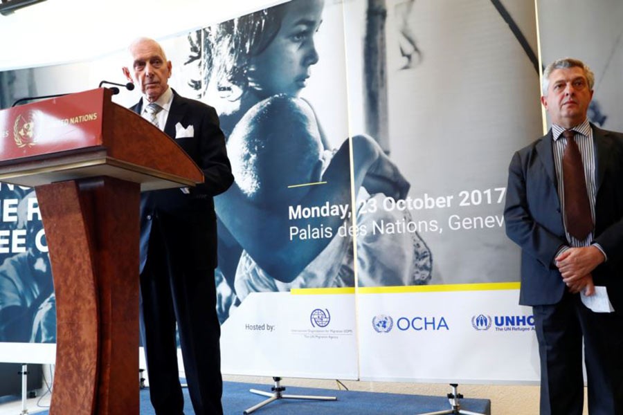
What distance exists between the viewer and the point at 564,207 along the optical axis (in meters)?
2.12

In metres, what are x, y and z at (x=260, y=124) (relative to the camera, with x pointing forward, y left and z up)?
(3.32, 0.31, 0.50)

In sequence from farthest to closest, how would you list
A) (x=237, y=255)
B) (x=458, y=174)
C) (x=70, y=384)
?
(x=237, y=255)
(x=458, y=174)
(x=70, y=384)

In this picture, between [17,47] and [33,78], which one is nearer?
[33,78]

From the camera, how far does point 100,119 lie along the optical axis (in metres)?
1.25

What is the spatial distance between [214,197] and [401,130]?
1288mm

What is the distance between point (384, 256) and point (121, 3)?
3.10 meters

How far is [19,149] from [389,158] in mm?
1905

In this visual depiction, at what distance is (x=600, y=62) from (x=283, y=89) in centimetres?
166

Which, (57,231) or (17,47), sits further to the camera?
(17,47)

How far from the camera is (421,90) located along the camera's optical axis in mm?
2830

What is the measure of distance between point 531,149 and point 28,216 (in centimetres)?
317

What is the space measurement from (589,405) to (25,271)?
3392 millimetres

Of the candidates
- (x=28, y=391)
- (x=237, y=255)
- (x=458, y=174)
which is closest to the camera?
(x=458, y=174)

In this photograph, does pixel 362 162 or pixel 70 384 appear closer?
pixel 70 384

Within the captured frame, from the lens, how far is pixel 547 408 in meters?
2.07

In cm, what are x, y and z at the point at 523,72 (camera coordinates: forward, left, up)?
(262, -100, 64)

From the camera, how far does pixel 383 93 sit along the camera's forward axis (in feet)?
9.61

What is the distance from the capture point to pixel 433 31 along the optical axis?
9.23ft

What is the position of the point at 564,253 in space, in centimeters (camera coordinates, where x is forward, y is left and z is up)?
(202, -92, -17)

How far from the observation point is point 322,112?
10.2 ft

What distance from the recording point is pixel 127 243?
4.87 ft

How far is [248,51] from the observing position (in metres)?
3.38
